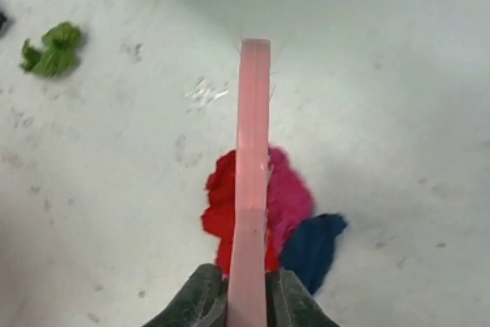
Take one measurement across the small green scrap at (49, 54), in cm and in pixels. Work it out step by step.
True size ≈ 5.4 cm
Endpoints: (23, 67), (83, 38)
Size in the image = √((83 − 23)² + (67 − 38)²) = 67 px
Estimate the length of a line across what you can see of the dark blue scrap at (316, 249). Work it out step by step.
True size ≈ 3.4 cm
Endpoints: (291, 237), (333, 258)
Size in the image = √((333 − 291)² + (258 − 237)²) = 47 px
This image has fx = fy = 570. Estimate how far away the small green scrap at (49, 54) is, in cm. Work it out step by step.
Distance = focal length × true size / size in the image = 570 × 5.4 / 67 = 45.9 cm
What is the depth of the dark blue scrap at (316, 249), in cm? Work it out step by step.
Distance = focal length × true size / size in the image = 570 × 3.4 / 47 = 41.2 cm
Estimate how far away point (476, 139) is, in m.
0.385
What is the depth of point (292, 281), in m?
0.124
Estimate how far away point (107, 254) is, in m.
0.441
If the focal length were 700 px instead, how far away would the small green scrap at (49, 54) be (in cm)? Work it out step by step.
Distance = focal length × true size / size in the image = 700 × 5.4 / 67 = 56.4 cm
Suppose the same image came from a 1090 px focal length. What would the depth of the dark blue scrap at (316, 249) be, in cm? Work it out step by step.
Distance = focal length × true size / size in the image = 1090 × 3.4 / 47 = 78.9 cm
